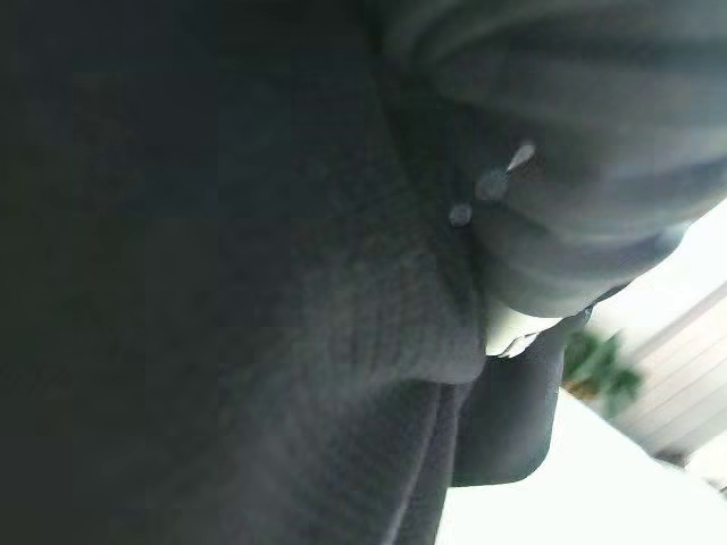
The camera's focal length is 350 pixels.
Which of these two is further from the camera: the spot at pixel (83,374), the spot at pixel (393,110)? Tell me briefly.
The spot at pixel (393,110) sits farther back.

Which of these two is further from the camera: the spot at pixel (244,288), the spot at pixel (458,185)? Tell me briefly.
The spot at pixel (458,185) sits farther back.

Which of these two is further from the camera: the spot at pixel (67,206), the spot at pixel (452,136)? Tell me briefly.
The spot at pixel (452,136) sits farther back.

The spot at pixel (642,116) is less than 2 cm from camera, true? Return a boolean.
false

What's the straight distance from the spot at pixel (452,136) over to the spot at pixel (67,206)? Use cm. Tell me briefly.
~5 cm

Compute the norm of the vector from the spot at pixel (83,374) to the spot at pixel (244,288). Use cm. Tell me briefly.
I'd say 2 cm.

